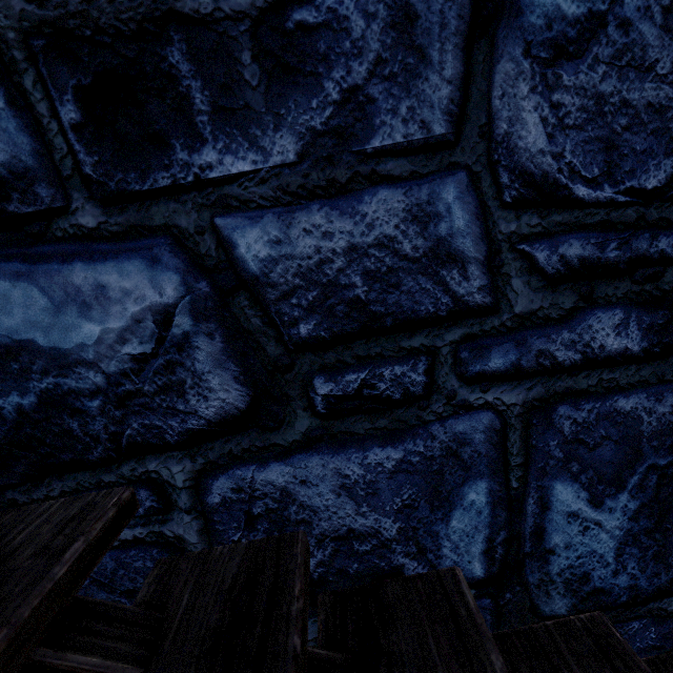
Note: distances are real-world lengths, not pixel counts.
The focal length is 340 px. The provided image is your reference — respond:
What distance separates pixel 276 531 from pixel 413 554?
16.8 inches

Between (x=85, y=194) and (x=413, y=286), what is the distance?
0.81 metres

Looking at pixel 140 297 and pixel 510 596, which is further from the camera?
pixel 510 596

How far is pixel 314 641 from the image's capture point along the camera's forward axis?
1.08 meters

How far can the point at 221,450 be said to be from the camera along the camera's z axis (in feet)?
3.05

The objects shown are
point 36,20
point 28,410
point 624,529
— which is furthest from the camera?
point 624,529

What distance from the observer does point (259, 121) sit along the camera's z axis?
2.53ft

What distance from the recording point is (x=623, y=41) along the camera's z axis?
0.77 metres

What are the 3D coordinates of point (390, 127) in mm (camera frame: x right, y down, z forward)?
(127, -488, 787)

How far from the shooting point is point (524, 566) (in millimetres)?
1062

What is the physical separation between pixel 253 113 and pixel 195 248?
338 mm

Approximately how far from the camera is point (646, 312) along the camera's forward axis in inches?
35.9

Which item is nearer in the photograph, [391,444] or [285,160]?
[285,160]

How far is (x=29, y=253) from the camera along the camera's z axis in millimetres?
804

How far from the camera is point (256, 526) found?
0.98 meters

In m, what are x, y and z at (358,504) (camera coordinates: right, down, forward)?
(0.06, 0.49, 0.99)

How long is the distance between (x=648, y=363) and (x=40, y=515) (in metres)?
1.51

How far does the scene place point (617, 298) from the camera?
35.4 inches

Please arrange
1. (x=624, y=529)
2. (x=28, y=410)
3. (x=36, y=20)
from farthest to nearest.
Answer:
1. (x=624, y=529)
2. (x=28, y=410)
3. (x=36, y=20)

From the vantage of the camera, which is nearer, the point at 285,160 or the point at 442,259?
the point at 285,160

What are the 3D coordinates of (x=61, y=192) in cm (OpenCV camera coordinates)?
(-64, -33, 78)

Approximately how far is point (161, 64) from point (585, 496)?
5.24 feet

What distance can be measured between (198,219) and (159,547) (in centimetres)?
93
